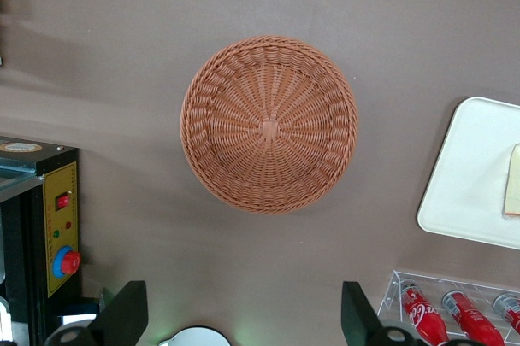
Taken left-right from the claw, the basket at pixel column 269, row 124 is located 1.1 centimeters to the right.
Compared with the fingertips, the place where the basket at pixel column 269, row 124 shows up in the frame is higher.
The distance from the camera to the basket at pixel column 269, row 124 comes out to 58.6 centimeters.
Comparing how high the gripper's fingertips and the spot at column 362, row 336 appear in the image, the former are higher.
